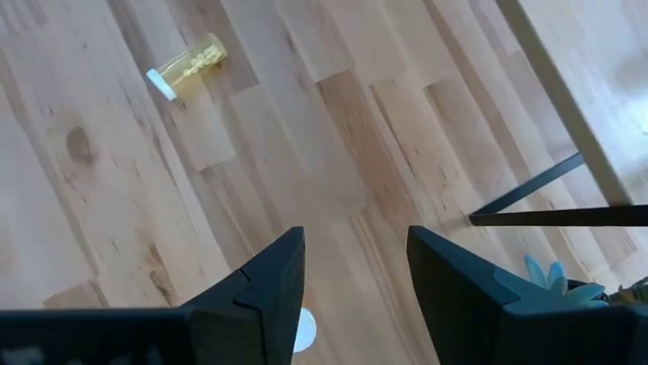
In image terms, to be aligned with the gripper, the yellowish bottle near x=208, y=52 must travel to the right.
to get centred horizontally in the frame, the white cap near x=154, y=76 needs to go right.
